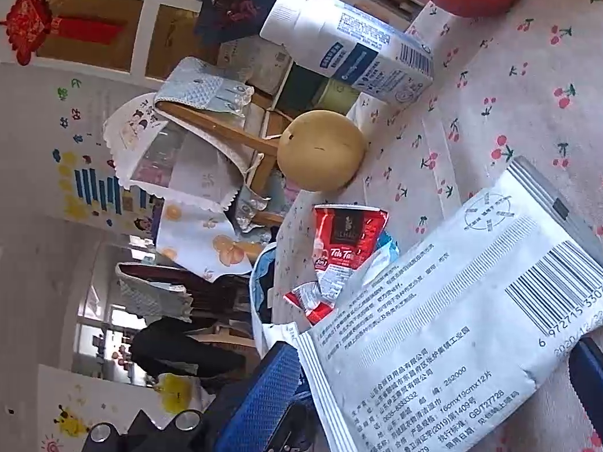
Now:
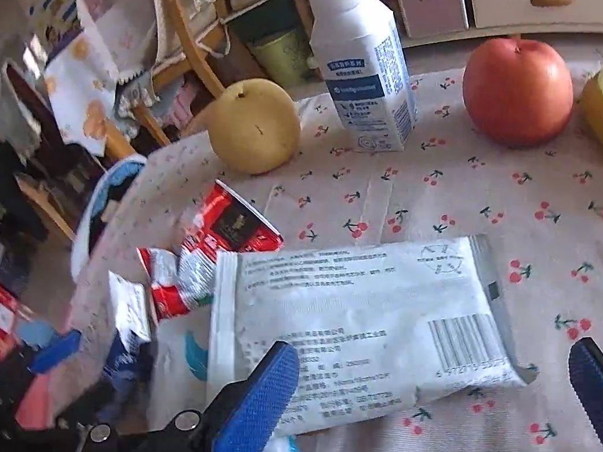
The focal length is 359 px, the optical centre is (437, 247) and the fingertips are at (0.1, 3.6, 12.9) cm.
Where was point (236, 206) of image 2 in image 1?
[339, 213]
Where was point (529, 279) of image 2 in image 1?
[576, 96]
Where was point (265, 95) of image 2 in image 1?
[308, 122]
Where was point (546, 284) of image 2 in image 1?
[593, 91]
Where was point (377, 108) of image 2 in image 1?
[383, 64]
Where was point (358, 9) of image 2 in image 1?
[302, 15]
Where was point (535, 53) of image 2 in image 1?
out of view
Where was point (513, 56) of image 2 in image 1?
out of view
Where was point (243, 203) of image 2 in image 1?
[344, 207]
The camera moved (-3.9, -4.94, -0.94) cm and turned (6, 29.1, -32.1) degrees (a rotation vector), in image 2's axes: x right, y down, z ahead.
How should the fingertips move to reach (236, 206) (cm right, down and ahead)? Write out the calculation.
Match in image 1: (339, 213)
Lens distortion: too large to triangulate
Estimated depth ≈ 23.7 cm
Right of the camera ≈ -15.1 cm
Down from the camera ≈ -3.0 cm
Offset = (right, down, depth) - fingertips = (-15.1, -3.0, 23.7) - (0.1, 3.6, 12.9) = (-15.2, -6.6, 10.8) cm
Between the fingers? no
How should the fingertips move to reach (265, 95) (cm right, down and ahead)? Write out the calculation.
Match in image 1: (308, 122)
Lens distortion: too large to triangulate
Estimated depth ≈ 24.4 cm
Right of the camera ≈ -13.8 cm
Down from the camera ≈ -12.2 cm
Offset = (right, down, depth) - fingertips = (-13.8, -12.2, 24.4) - (0.1, 3.6, 12.9) = (-13.9, -15.8, 11.5) cm
Between the fingers? no
